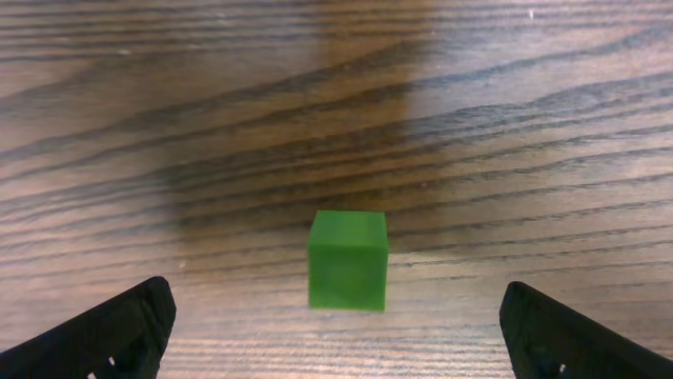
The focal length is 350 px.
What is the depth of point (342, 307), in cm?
11.2
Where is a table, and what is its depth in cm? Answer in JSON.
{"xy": [526, 126], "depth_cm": 11.7}
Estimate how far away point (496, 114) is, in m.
0.12
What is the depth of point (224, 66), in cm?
11.8
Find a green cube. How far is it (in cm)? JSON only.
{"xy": [347, 259], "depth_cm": 10.7}
